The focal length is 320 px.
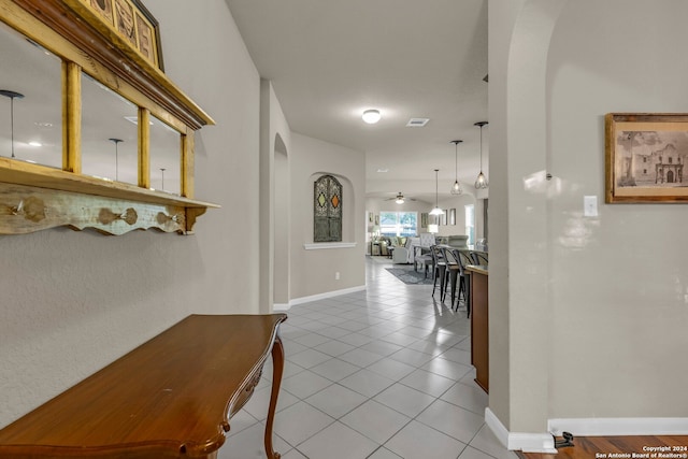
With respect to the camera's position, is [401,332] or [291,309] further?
[291,309]

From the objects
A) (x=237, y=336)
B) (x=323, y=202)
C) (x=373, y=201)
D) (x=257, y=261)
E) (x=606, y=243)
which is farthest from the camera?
(x=373, y=201)

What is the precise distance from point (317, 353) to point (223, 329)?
1849mm

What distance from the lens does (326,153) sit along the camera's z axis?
5.61 metres

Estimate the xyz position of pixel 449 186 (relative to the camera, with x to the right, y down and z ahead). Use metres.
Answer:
(3.30, -1.34, 10.06)

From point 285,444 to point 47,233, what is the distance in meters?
1.57

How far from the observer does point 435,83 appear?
334cm

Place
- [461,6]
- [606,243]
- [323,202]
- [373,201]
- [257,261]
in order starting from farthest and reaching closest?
[373,201] → [323,202] → [257,261] → [461,6] → [606,243]

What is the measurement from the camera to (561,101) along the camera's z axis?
5.97 feet

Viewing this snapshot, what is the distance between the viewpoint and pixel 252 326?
1.44 m

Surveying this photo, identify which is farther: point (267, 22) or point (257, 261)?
point (257, 261)

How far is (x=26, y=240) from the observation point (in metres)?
0.74

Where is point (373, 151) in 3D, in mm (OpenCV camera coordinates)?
(573, -1520, 6254)

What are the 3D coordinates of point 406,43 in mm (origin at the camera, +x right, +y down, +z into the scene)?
(514, -1519, 2637)

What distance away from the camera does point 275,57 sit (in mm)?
2879

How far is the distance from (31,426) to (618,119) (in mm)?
2658

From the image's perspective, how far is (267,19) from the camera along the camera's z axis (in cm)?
236

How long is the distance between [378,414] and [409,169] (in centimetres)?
680

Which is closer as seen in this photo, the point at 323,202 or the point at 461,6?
the point at 461,6

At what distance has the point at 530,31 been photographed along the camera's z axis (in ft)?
5.48

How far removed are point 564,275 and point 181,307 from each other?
205cm

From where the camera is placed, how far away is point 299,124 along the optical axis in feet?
15.4

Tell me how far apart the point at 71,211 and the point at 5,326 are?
0.29 metres
